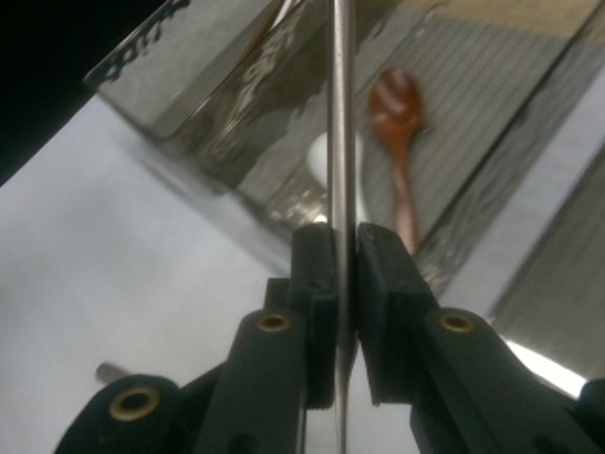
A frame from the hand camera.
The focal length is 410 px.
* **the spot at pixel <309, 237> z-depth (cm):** 9
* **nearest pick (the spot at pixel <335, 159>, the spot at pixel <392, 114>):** spot at pixel <335, 159>
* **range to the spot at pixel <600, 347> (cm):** 20
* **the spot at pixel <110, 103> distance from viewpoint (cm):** 34
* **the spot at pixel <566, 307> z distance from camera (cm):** 22
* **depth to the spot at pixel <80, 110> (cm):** 50
